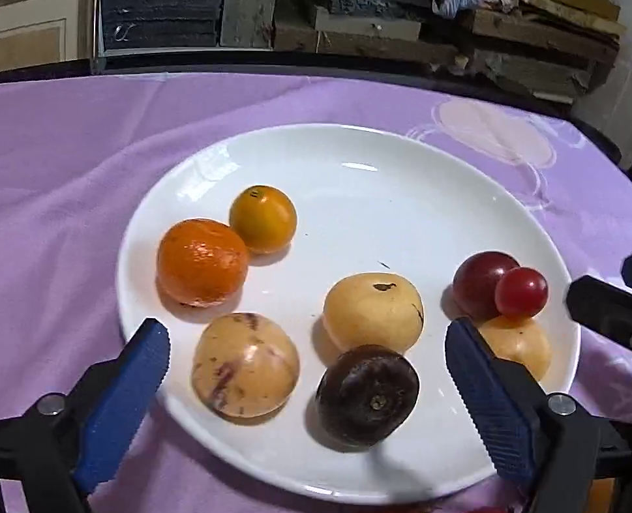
- measured depth of pixel x=219, y=507 (cm): 14.2
- measured depth of pixel x=541, y=87 (cm): 122.0
- measured depth of pixel x=39, y=199 (cm): 23.2
